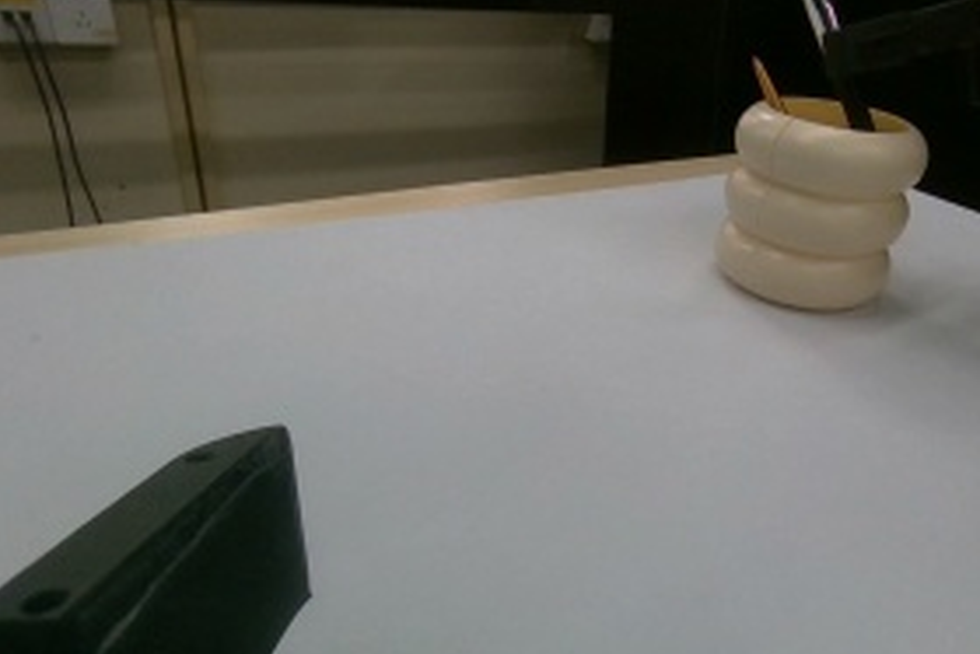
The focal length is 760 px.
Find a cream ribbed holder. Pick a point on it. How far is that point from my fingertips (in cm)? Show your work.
Where the fingertips would meet: at (652, 453), depth ≈ 11.4 cm
Cream ribbed holder: at (820, 180), depth ≈ 38.2 cm
Forward = object depth − fingertip depth = 38.2 − 11.4 = 26.8 cm
Right of the fingertips ≈ 10.8 cm
Down from the fingertips ≈ -12.0 cm
Straight-line distance = √(forward² + right² + down²) = √(26.8² + 10.8² + (-12.0)²) = 31.3 cm
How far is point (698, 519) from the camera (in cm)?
26.7
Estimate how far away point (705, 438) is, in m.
0.309
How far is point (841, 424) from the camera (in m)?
0.328
